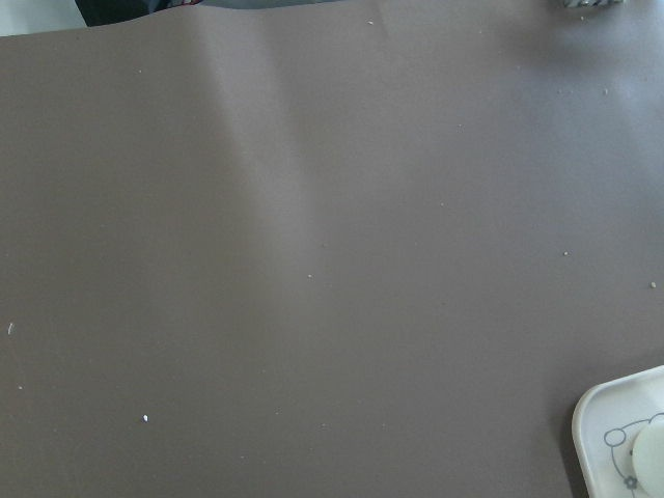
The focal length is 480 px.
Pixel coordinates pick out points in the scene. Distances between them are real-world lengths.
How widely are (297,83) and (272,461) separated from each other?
26.9 centimetres

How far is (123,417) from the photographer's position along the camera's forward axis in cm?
30.0

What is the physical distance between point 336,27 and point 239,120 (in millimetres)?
113

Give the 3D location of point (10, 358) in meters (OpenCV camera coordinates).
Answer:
(-0.197, 0.066, 0.295)

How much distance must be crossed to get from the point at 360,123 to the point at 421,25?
0.350ft

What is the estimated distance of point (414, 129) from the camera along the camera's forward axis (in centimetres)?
37.7

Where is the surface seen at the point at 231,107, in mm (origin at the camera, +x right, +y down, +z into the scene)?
(-74, -106, 354)

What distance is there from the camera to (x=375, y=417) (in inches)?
12.90

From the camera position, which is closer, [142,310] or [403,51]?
[142,310]

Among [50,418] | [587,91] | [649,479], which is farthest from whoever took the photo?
[587,91]

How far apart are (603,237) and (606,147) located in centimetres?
7.9

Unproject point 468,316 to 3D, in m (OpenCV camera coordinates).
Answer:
(0.100, 0.048, 0.354)

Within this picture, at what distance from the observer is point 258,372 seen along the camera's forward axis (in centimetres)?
32.0

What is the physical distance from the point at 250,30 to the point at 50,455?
1.054 ft

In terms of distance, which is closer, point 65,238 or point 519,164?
point 65,238

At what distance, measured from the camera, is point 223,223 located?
1.100 ft

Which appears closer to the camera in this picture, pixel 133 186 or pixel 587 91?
pixel 133 186

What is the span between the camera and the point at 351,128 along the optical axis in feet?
1.205

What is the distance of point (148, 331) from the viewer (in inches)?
12.31

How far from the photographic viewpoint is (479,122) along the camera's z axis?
0.389 metres

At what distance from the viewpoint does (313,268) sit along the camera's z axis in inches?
13.41

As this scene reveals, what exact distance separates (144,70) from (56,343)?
7.79 inches

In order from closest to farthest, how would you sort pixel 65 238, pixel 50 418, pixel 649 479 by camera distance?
pixel 50 418 < pixel 65 238 < pixel 649 479
